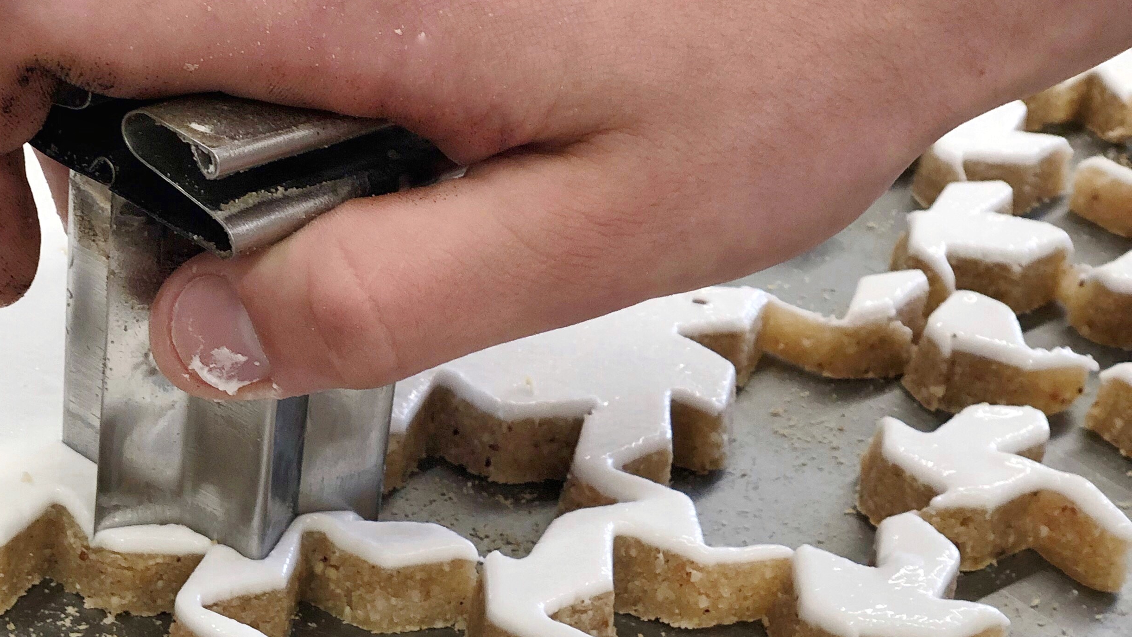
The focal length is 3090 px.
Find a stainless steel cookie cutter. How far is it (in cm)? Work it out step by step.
Position in the image: (161, 228)
Edges: (199, 97), (221, 542)
Span in pixels = √((221 − 199)² + (542 − 97)²) = 446 px
Actual span ≈ 6.3 cm
Depth = focal length × actual span / span in pixels = 3090 × 6.3 / 446 = 43.6 cm
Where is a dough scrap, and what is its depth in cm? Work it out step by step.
Position in the image: (990, 361)
Edges: (918, 346), (1086, 379)
Span in pixels = √((1086 − 918)² + (379 − 346)²) = 171 px
Actual span ≈ 2.9 cm
Depth = focal length × actual span / span in pixels = 3090 × 2.9 / 171 = 52.4 cm
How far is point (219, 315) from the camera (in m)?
0.415
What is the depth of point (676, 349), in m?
0.512
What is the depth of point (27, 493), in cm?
45.7
